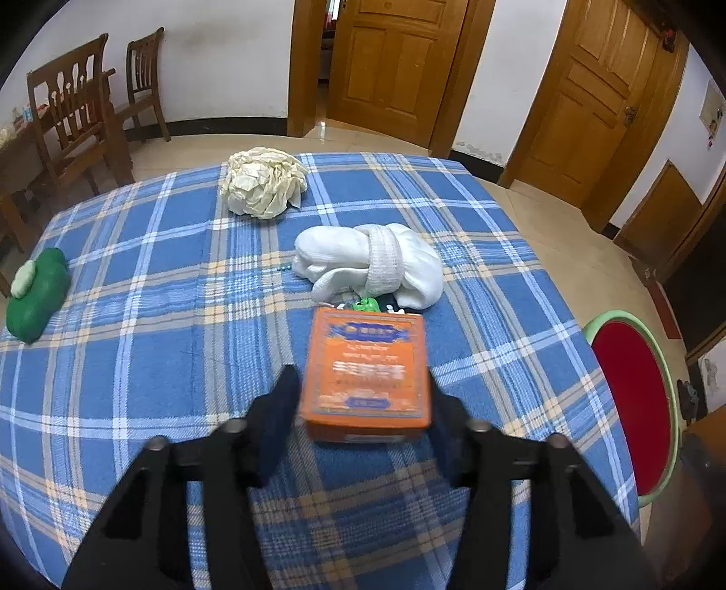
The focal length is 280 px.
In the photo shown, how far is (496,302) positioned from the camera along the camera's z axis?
0.599 feet

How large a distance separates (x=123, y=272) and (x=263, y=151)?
0.477 feet

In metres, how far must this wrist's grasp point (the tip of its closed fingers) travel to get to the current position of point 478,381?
0.072

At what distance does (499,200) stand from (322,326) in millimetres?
1594

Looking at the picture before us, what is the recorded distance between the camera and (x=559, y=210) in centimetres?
149.0

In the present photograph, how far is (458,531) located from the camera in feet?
0.320

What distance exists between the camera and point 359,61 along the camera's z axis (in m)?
1.300

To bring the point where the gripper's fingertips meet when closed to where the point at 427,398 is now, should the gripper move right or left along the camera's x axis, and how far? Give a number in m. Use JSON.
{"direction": "right", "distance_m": 0.024}

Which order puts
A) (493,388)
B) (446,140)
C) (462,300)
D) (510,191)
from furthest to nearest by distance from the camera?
(510,191)
(446,140)
(462,300)
(493,388)

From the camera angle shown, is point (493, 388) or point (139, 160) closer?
point (493, 388)

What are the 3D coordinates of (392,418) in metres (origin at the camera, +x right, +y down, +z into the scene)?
(0.011, 0.041, 0.090)

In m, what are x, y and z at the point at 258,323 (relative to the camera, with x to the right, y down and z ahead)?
(-0.058, 0.013, 0.153)

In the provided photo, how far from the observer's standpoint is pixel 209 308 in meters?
0.153

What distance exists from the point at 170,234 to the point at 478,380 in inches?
9.73

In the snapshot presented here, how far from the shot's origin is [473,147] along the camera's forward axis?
1345 millimetres

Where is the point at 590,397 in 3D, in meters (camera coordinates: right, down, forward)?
(0.171, 0.072, 0.145)

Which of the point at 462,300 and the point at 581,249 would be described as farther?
the point at 581,249

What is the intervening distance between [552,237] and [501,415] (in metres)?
1.568

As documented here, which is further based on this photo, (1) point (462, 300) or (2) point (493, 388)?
(1) point (462, 300)

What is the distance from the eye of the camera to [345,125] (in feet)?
5.494

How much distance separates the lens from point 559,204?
156.5 centimetres

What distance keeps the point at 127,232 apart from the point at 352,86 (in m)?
1.867

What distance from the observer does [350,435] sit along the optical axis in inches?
3.79

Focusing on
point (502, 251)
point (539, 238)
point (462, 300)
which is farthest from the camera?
point (539, 238)

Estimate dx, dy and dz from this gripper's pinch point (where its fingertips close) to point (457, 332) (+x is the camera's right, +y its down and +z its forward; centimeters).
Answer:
(6.0, -1.5, 3.4)

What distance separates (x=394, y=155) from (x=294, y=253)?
0.192 m

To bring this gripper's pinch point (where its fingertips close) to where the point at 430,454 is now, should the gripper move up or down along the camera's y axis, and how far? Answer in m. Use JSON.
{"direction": "down", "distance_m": 0.043}
